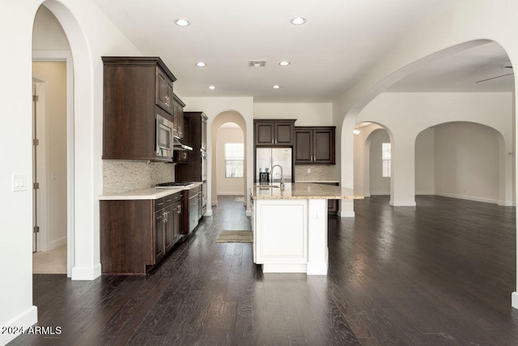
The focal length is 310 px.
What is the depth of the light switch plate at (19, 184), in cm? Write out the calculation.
Endpoints: (19, 174), (19, 191)
Real span ≈ 12.4 cm
Apparent span = 191 - 174 = 17 px
Depth = focal length * real span / apparent span = 310 * 12.4 / 17 = 226.1 cm
